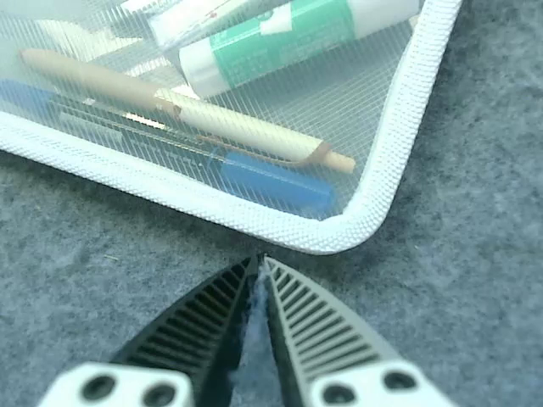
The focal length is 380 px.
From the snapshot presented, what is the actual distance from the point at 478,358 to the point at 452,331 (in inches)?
0.44

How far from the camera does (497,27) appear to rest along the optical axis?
133mm

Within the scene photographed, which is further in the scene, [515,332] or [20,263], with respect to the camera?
[20,263]

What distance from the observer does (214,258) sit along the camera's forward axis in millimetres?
144

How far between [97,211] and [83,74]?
0.059 metres

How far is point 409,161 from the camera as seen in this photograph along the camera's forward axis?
13.4 cm

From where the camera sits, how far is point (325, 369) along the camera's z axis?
82mm

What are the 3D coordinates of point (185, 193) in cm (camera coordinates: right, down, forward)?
(-3.0, -0.4, 13.2)

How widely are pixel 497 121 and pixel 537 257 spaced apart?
4.6 cm

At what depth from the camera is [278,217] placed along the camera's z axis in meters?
0.128

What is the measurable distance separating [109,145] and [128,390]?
112 millimetres

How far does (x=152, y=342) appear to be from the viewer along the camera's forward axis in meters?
0.090

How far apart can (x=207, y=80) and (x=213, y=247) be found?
6.5 centimetres

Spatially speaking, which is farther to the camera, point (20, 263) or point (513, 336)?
point (20, 263)

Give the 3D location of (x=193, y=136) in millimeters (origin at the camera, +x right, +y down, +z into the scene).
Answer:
(-31, -27, 151)

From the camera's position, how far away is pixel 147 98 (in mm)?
155

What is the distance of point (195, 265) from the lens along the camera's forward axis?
0.476 feet

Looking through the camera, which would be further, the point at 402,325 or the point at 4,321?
the point at 4,321

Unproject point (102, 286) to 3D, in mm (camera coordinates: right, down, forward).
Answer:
(-67, 32, 152)

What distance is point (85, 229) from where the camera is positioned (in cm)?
15.6

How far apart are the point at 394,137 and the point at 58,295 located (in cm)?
14.2
